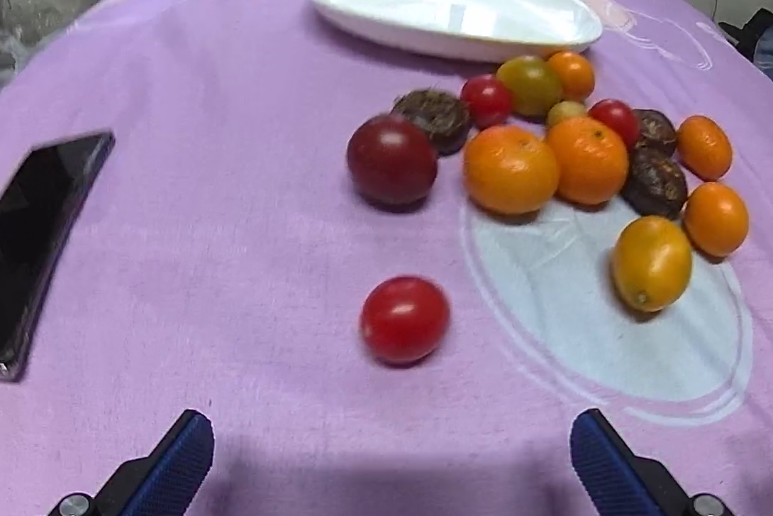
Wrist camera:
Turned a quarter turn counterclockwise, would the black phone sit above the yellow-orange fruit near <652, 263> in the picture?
no

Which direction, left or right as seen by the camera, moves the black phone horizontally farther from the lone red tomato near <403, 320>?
left

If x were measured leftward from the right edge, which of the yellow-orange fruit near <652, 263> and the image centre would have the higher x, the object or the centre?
the centre

